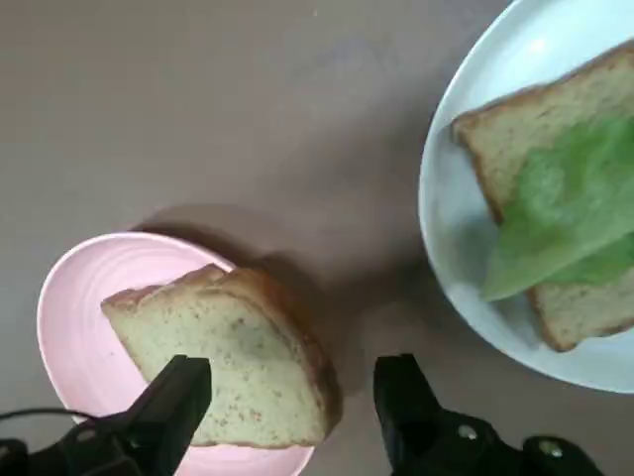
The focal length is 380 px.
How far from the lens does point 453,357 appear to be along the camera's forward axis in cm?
21.3

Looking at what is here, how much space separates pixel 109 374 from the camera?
0.28m

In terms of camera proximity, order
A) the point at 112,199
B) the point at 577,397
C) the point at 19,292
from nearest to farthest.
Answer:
the point at 577,397
the point at 112,199
the point at 19,292

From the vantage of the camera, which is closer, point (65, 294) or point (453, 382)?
point (453, 382)

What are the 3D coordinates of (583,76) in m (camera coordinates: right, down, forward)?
(0.097, -0.060, 0.139)

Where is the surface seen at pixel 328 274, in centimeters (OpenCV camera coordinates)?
(0.5, 1.8, 21.7)

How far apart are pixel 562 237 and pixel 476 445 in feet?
0.26

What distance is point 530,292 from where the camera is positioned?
16.9 cm

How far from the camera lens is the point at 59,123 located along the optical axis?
0.763ft

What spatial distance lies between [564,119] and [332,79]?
0.10 m

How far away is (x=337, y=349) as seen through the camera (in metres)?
0.23

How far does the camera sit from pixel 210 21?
0.19 m

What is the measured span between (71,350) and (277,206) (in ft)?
0.62

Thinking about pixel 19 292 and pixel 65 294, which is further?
pixel 19 292

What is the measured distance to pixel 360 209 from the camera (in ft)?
0.66

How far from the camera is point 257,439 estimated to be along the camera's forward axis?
8.54 inches

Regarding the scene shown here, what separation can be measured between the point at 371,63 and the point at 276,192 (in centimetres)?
8.0

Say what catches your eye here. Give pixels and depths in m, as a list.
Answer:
- slice (233, 363): 0.198 m
- pink plate (74, 306): 0.254 m
